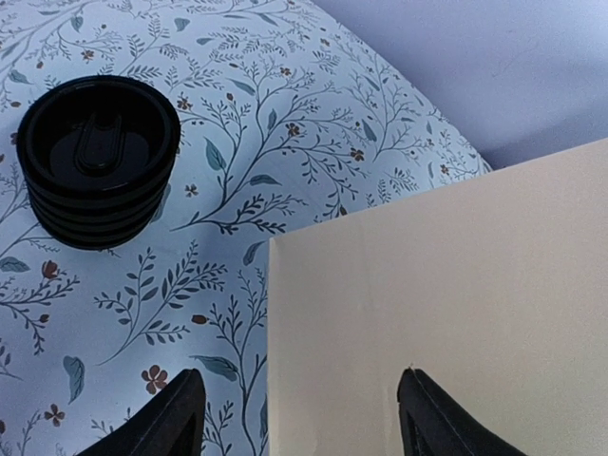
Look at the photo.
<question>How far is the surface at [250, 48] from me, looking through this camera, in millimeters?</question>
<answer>330</answer>
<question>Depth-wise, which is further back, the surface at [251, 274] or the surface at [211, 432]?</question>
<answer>surface at [251, 274]</answer>
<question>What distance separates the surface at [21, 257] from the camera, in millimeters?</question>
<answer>149</answer>
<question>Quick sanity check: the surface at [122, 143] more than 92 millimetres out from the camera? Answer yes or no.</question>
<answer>yes</answer>
